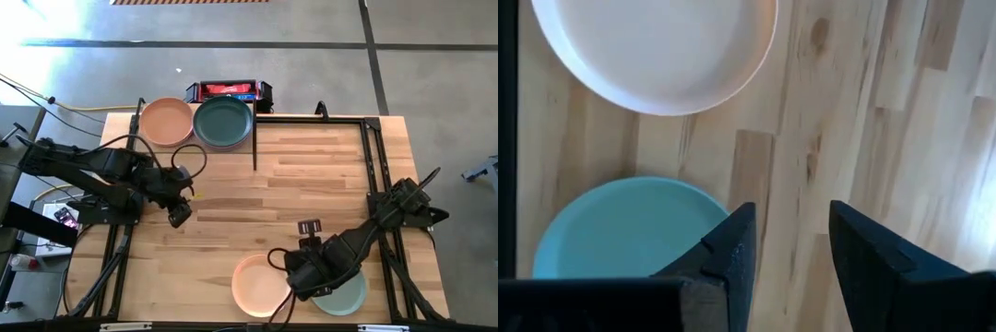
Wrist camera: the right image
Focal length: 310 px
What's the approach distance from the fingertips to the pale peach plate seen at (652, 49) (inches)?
I'd say 7.2 in.
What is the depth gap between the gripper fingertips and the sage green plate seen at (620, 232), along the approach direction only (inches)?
5.8 in or so.
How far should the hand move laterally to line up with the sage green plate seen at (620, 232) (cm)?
14.7 cm left, approximately.
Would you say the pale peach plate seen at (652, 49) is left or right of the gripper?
Going by the photo, left.
